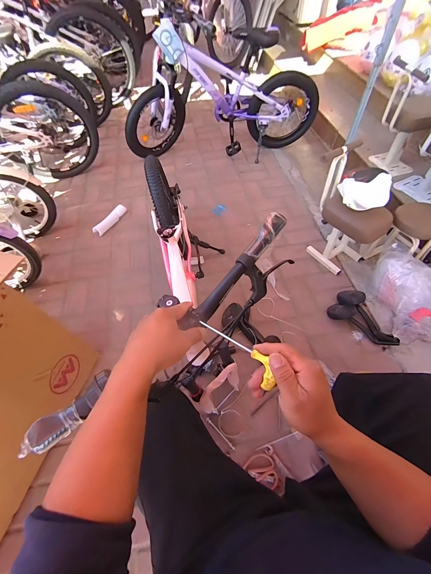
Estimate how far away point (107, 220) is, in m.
1.415
